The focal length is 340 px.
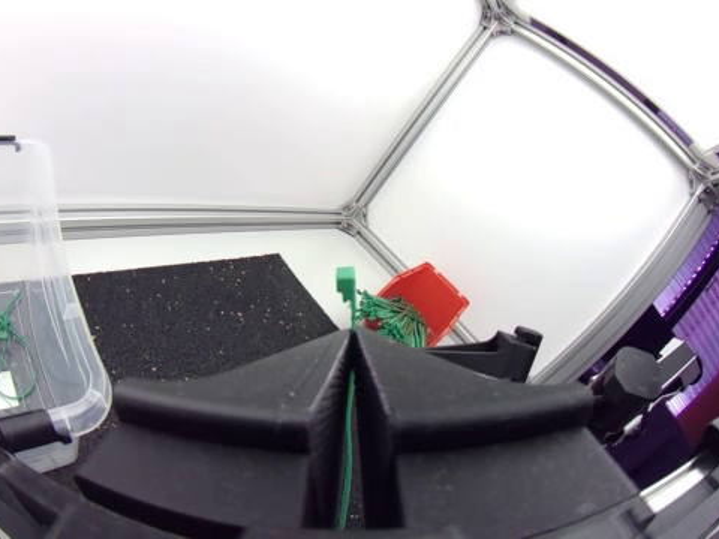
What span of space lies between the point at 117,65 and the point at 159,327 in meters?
0.341

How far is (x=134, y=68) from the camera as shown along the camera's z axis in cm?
30.6

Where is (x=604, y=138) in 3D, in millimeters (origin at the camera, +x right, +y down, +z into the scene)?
(597, -302, 618)

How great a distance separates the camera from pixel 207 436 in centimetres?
3.7

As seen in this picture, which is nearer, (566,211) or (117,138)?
(117,138)

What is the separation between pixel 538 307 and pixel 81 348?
2.847 feet

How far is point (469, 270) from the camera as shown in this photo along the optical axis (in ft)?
2.787

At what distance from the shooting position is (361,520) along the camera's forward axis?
12.96 inches

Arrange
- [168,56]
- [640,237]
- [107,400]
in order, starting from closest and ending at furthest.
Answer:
[107,400] → [168,56] → [640,237]

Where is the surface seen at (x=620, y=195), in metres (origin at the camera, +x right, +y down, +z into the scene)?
(0.627, -0.162, 0.620)

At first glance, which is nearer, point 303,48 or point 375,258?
point 303,48

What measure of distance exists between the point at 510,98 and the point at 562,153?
0.643ft

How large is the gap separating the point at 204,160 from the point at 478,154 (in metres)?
0.647

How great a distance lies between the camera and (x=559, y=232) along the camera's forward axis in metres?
0.716

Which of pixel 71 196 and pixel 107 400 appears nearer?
pixel 107 400

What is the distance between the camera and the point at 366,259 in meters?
0.910

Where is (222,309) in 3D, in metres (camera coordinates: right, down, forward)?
(-0.199, 0.060, 0.465)

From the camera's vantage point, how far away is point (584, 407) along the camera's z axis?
0.038m

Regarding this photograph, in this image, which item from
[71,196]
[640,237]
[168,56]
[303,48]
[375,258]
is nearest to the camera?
[168,56]

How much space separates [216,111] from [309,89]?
7.24 inches

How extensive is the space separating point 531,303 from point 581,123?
46.9cm

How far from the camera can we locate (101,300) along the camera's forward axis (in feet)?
1.094

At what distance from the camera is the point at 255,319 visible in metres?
0.492
